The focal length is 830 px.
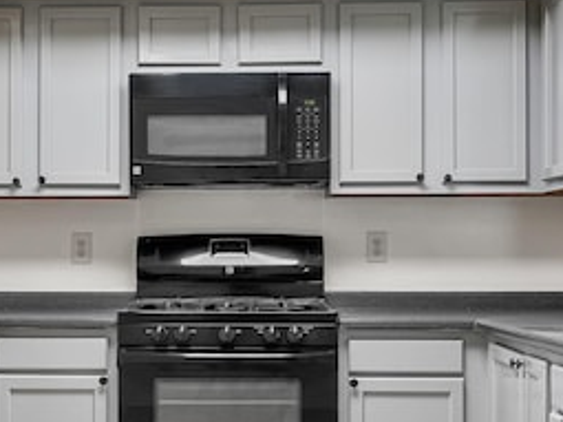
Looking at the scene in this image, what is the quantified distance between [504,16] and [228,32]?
41.8 inches

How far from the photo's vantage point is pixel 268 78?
3211 mm

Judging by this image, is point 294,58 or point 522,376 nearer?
point 522,376

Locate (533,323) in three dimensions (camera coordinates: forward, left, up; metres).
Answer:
(2.86, -0.84, -0.38)

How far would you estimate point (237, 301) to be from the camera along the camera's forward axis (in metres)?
3.32

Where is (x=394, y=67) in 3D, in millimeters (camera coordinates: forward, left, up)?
(3309, -427, 551)

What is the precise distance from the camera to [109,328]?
289cm

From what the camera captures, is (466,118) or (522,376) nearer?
(522,376)

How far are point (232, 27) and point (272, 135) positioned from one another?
463mm

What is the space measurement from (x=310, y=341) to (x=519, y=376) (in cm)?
70

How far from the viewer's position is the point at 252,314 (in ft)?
9.57

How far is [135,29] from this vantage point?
10.7ft

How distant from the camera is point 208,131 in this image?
319 centimetres

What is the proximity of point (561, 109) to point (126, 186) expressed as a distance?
1.62m

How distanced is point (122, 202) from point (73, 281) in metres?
0.40

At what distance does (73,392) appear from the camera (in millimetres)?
2859

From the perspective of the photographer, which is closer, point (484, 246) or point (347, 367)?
point (347, 367)

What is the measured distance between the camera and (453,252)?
3.55m

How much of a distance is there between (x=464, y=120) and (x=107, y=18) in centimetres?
145

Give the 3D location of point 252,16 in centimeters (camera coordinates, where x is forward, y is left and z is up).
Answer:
(328, 12, 75)

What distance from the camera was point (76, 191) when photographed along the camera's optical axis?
320cm
